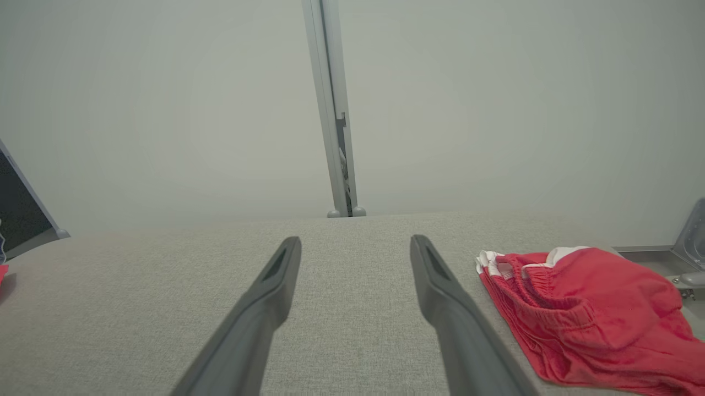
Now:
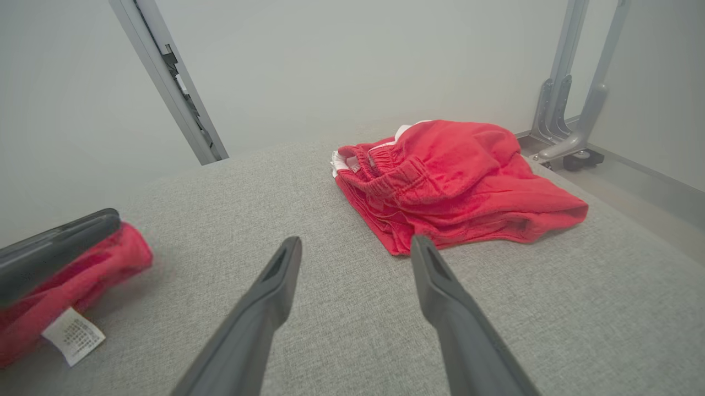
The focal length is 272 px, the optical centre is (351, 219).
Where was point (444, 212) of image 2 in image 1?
[601, 356]
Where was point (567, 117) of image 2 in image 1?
out of view
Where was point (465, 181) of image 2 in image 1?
[630, 335]
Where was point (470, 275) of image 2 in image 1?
out of view
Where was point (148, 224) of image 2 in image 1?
[320, 267]
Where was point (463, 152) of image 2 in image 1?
[625, 300]
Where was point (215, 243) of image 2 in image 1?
[377, 306]
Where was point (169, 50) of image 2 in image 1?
[343, 117]
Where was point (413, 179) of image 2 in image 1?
[583, 323]
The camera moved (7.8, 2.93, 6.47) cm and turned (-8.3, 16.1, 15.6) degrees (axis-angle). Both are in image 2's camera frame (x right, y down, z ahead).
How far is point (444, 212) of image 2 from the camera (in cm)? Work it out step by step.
In image 1: (601, 356)
Lens distortion: too large to triangulate
Estimated depth ~ 18.0 cm
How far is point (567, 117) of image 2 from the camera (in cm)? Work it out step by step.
In image 1: out of view, so can't triangulate
Estimated depth ~ 87.9 cm
